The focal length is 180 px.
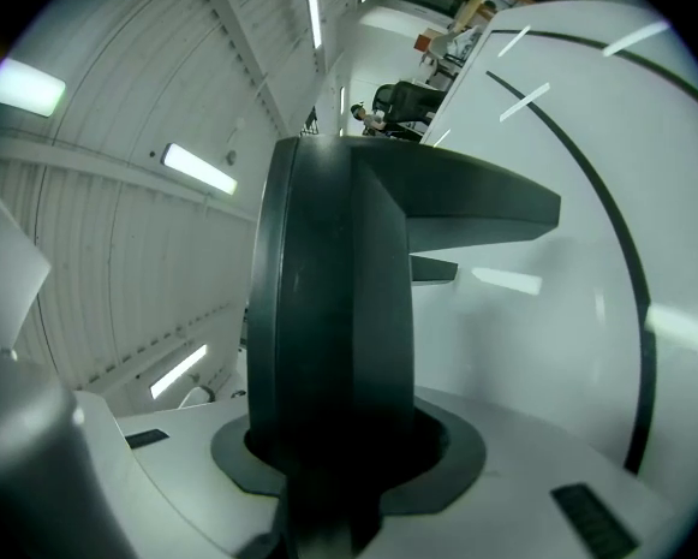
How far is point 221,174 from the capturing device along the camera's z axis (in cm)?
177.3

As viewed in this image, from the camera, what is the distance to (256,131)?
7.888 ft

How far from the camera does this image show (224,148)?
194.5 centimetres

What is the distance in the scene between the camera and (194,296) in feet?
7.667

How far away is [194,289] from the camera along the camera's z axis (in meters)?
2.319

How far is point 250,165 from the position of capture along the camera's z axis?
270.0cm

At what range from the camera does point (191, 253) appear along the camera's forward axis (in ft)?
6.867

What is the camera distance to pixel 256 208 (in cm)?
349.2

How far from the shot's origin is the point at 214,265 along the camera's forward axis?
2.696 meters
